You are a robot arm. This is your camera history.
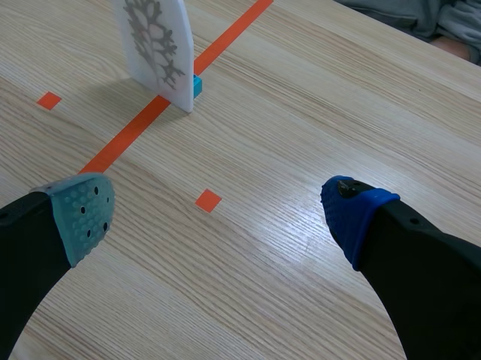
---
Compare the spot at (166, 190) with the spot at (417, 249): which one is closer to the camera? The spot at (417, 249)
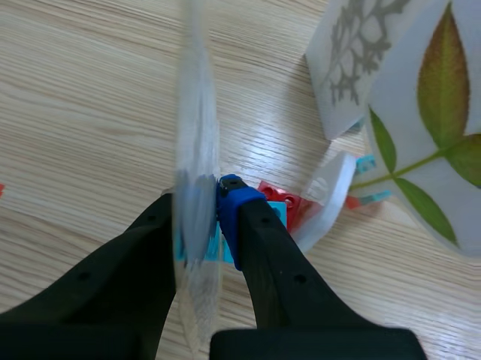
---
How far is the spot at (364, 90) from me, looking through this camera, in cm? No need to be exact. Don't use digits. Eighteen centimetres
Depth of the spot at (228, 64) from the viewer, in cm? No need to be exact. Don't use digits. Twenty-six centimetres
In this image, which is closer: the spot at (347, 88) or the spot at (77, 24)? The spot at (347, 88)
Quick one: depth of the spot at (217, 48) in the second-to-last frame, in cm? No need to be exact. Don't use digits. Thirty-nine centimetres
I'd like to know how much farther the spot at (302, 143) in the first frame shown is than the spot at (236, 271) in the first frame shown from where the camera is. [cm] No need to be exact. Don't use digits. Seven centimetres
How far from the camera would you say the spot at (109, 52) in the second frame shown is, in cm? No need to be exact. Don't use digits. Twenty-five centimetres
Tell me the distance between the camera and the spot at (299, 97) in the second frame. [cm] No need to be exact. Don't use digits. Twenty-six centimetres
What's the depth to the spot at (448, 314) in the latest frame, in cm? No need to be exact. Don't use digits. Twenty-three centimetres
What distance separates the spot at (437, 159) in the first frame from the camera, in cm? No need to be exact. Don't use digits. Thirty-five centimetres
